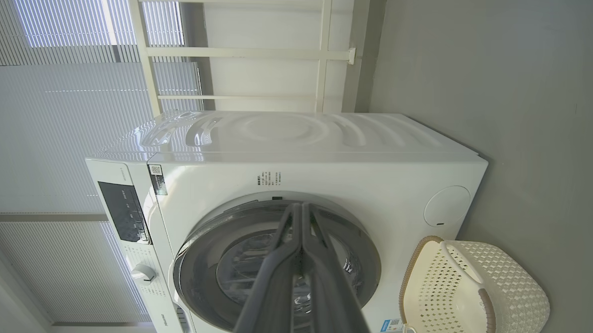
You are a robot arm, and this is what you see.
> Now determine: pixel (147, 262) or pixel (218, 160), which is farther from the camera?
pixel (147, 262)
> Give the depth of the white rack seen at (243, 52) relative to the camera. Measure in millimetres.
1101 mm
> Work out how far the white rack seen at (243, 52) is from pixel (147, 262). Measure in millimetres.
926 mm
